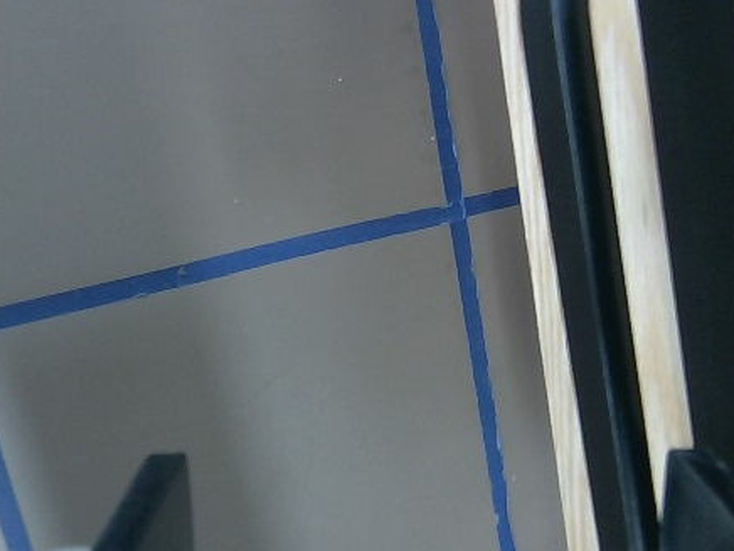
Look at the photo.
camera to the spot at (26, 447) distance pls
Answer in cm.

35.7 cm.

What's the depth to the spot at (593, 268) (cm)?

13.7 cm.

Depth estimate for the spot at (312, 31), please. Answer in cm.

36.3 cm.

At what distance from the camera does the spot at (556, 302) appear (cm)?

24.9 cm.

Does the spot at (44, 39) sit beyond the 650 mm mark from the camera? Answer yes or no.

No.

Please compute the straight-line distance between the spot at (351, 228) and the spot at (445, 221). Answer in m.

0.050 m.

